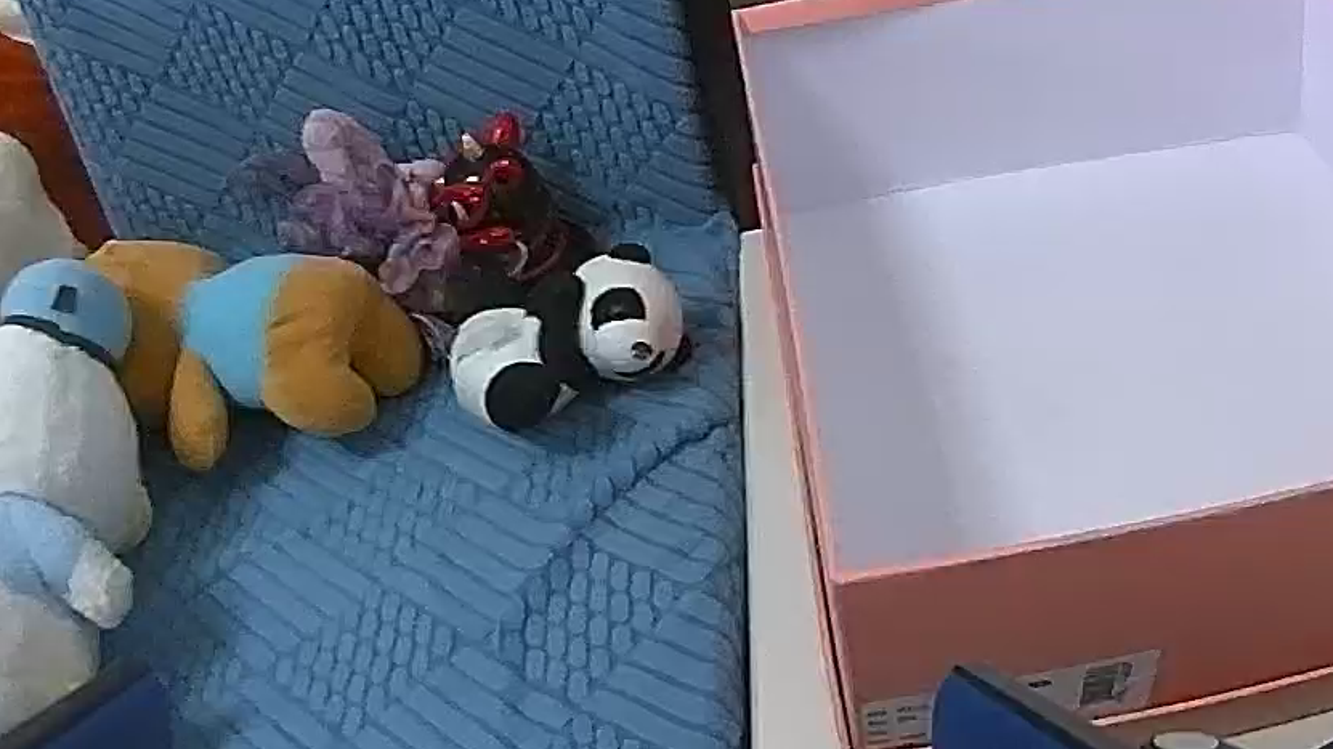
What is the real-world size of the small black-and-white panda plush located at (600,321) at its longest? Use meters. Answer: about 0.104 meters
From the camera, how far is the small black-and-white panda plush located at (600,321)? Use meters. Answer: about 0.505 meters
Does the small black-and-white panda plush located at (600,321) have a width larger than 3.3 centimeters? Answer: yes
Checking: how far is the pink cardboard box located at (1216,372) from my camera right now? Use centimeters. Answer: about 45.0 centimeters
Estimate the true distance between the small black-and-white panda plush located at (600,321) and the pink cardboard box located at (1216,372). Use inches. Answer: about 10.5 inches
